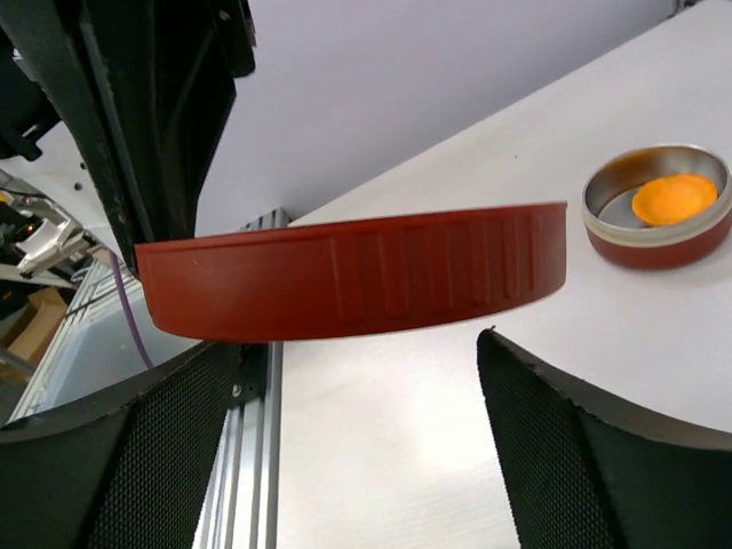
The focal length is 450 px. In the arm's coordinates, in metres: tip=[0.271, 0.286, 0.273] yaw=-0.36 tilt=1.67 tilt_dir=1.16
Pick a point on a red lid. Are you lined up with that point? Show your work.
Red lid: at (428, 269)
Going straight down, the gripper lands: below the picture
Offset right in the picture ≈ 0.042 m
Offset up in the picture ≈ -0.037 m, ignoring height (the point only appears above the landing spot because of the viewpoint)
Picture right, in the arm's axes = (cos(yaw), sin(yaw)) = (cos(-0.36), sin(-0.36)) = (0.936, -0.352)
Picture up, in the arm's axes = (-sin(yaw), cos(yaw)) = (0.352, 0.936)
Move = offset right × picture right + offset up × picture up = 0.042 × (0.936, -0.352) + (-0.037) × (0.352, 0.936) = (0.026, -0.049) m
New position = tip + move = (0.271, 0.286) + (0.026, -0.049) = (0.297, 0.237) m
Length of the move = √(0.026² + (-0.049)²) = 0.055 m
Lined up (within 0.02 m)? 0.055 ≥ 0.02, so no
